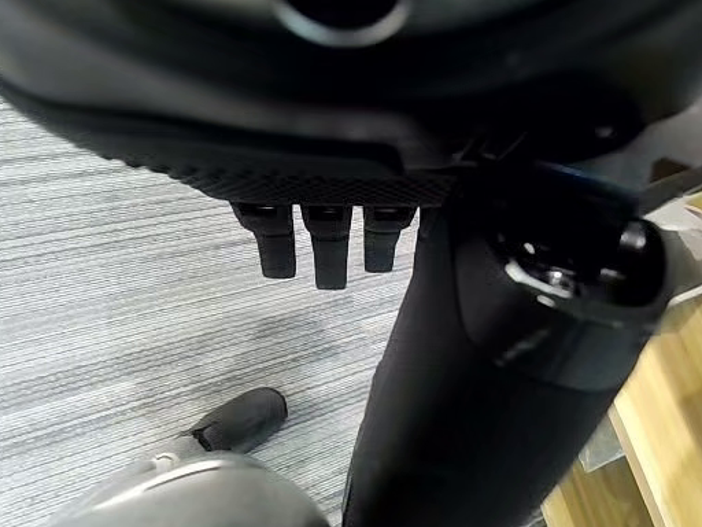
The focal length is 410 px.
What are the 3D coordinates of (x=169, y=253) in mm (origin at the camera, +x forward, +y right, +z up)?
(575, -244, 13)

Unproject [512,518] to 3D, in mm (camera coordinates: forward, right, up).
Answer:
(65, 27, -42)

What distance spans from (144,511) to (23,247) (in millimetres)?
551

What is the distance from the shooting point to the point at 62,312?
21.39 inches

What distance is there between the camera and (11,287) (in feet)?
1.771

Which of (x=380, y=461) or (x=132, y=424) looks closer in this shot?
(x=380, y=461)

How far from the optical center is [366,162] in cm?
6.4

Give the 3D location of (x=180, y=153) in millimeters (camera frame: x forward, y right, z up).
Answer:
(65, -26, 17)

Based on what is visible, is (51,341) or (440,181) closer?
(440,181)

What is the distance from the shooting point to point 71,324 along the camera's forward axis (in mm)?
542

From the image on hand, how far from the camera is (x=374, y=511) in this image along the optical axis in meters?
0.074

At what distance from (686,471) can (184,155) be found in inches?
18.78

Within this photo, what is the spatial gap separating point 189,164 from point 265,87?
2.3cm

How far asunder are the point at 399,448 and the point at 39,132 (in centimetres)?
69.4

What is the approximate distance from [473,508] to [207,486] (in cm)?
10.6

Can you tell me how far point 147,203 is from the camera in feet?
1.914

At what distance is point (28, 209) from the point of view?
22.04 inches

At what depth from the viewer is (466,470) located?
0.061m

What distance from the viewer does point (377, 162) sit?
0.211 ft

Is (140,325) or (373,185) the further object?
(140,325)

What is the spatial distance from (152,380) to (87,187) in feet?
0.888
